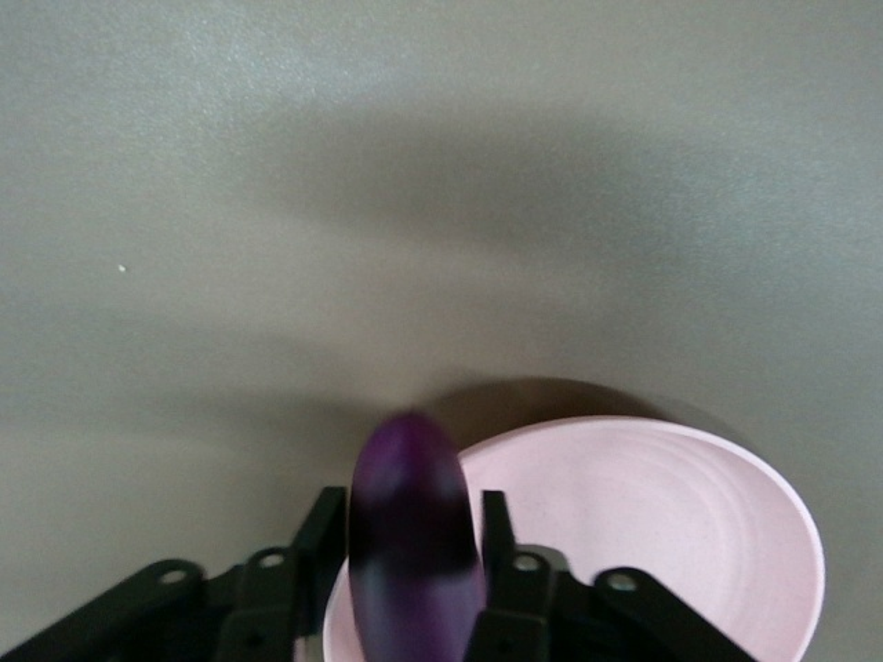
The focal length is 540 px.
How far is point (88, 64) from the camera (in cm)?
15.5
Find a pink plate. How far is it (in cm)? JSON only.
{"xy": [667, 499], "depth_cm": 21.6}
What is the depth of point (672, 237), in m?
0.186
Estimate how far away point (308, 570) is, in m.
0.122
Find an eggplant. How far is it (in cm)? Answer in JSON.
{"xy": [415, 566], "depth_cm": 13.3}
